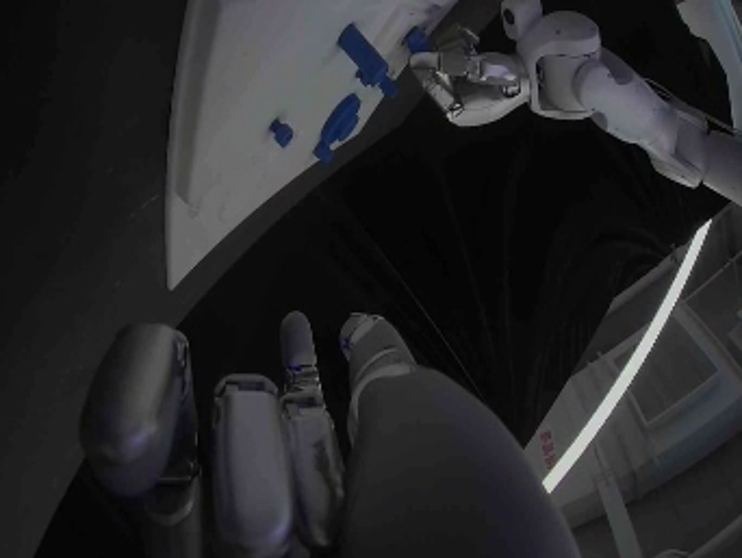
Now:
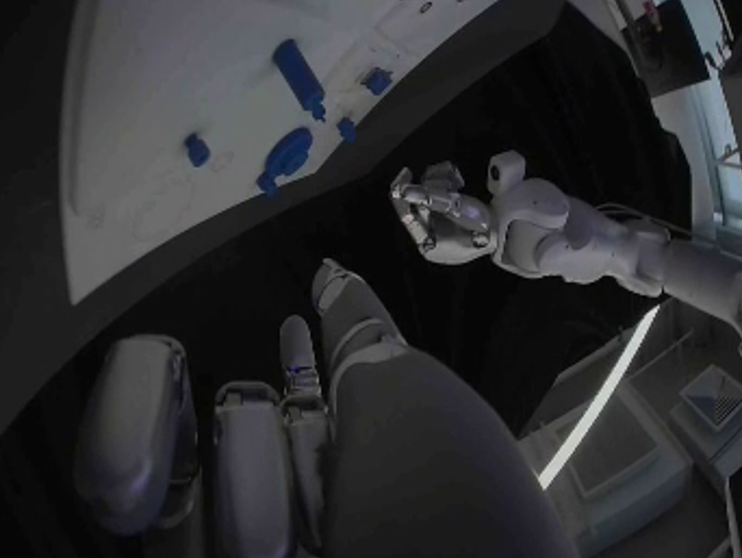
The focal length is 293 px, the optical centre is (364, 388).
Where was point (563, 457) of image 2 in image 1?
[621, 387]
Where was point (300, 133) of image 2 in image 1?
[350, 100]
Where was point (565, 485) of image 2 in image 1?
[626, 415]
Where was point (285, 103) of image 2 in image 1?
[342, 77]
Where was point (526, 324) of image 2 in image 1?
[577, 250]
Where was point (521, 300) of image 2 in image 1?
[570, 226]
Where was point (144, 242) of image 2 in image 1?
[227, 223]
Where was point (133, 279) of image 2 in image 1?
[214, 259]
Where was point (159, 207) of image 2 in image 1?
[240, 189]
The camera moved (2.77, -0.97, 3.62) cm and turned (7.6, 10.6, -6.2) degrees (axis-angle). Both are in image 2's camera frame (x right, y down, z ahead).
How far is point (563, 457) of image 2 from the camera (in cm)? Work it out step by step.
Match in image 1: (621, 387)
Lens distortion: too large to triangulate
Depth ~ 151.3 cm
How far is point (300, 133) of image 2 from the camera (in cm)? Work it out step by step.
Match in image 1: (350, 100)
Lens distortion: too large to triangulate
Depth ~ 26.6 cm
